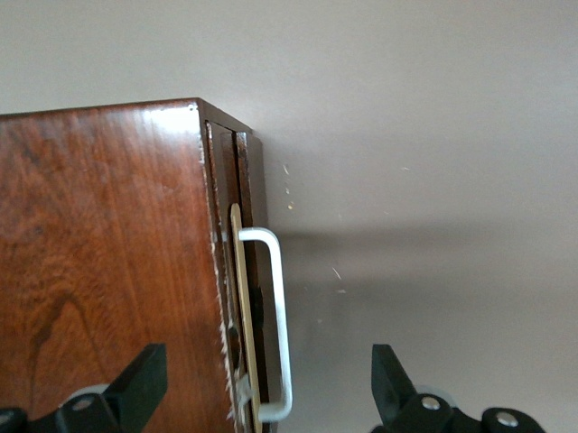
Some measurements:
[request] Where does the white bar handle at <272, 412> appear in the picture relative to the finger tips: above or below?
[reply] below
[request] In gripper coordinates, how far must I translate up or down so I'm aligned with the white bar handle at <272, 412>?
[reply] 4.3 inches down
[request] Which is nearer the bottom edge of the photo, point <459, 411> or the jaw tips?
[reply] point <459, 411>
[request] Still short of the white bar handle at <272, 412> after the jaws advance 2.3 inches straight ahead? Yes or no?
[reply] yes
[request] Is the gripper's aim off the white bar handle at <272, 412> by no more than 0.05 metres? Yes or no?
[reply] no
